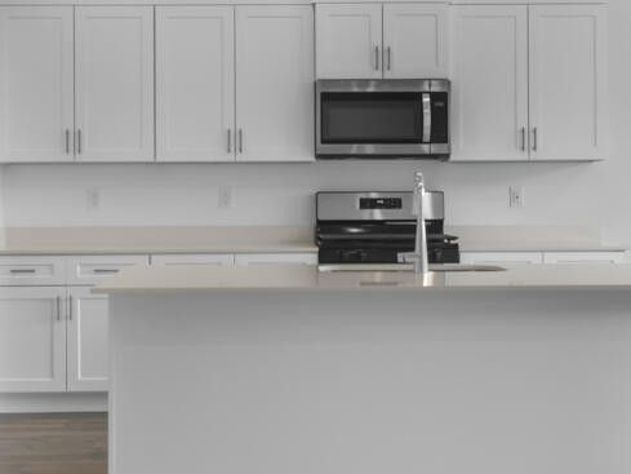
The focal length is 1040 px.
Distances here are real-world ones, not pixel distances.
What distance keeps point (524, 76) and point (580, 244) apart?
38.2 inches

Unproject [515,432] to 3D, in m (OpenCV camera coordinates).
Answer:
(0.65, 0.64, 3.44)

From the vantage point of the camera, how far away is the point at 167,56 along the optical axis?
5435 mm

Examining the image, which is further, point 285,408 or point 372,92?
point 372,92

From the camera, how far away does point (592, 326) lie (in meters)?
3.44

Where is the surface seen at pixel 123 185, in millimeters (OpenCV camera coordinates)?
(-1077, -289, 5761)

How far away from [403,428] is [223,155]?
8.04ft

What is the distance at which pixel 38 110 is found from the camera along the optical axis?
5.43 m

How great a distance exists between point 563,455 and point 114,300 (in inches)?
61.1

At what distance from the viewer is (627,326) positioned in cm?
344

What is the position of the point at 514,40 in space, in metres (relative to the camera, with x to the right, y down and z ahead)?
(1.06, -1.05, 5.50)

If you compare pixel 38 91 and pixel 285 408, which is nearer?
pixel 285 408

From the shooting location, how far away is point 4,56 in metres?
5.40

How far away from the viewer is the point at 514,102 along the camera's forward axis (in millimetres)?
5530

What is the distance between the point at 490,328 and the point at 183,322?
3.30 feet

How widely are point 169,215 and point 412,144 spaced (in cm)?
142

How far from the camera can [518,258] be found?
17.9 ft

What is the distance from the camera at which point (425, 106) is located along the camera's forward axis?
537cm

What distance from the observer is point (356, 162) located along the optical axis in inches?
228

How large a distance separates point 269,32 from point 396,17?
0.68m

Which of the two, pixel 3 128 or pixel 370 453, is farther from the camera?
pixel 3 128
